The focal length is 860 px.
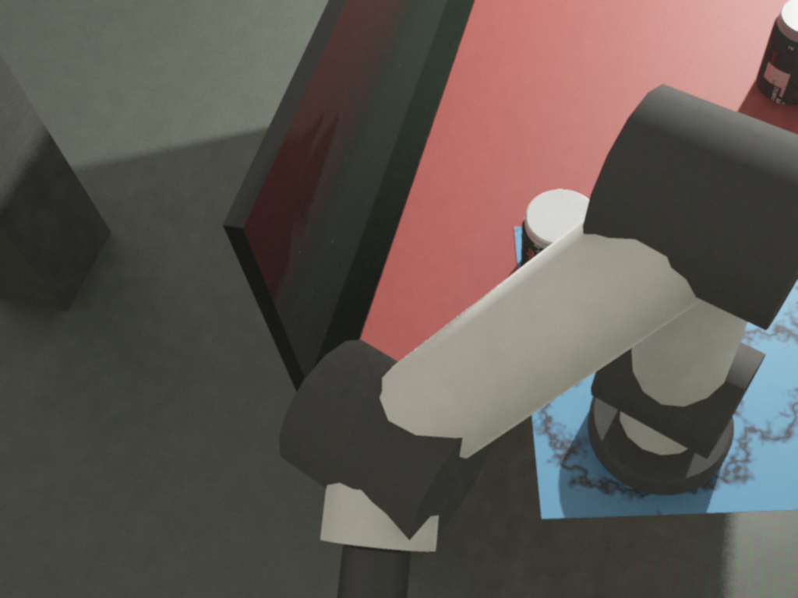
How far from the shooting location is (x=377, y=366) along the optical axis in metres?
0.588

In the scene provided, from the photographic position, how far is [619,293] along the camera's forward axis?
1.579 ft

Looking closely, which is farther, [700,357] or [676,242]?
[700,357]

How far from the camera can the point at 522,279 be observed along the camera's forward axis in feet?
1.708

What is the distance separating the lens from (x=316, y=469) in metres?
0.580

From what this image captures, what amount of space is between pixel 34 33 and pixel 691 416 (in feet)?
7.820

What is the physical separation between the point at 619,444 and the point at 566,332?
1.181 feet

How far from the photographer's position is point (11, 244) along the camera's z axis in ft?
5.668

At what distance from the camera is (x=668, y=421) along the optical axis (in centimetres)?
72.5

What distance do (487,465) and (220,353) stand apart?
0.618m

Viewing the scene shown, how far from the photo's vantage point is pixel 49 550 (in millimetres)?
1638

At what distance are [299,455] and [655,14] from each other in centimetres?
89.4

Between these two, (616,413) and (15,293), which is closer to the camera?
(616,413)

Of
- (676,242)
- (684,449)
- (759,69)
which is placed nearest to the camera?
(676,242)

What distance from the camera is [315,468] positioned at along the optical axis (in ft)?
1.900

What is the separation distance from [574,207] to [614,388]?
0.774 ft

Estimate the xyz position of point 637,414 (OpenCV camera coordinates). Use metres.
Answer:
(0.206, 0.100, 0.744)

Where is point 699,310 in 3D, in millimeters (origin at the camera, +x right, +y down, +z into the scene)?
(185, 7, 531)

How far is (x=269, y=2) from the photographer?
2.472m

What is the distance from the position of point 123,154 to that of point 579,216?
5.255 feet

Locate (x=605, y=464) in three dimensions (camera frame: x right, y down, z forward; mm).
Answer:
(199, 160, 830)

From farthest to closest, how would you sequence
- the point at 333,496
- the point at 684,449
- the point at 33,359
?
1. the point at 33,359
2. the point at 684,449
3. the point at 333,496
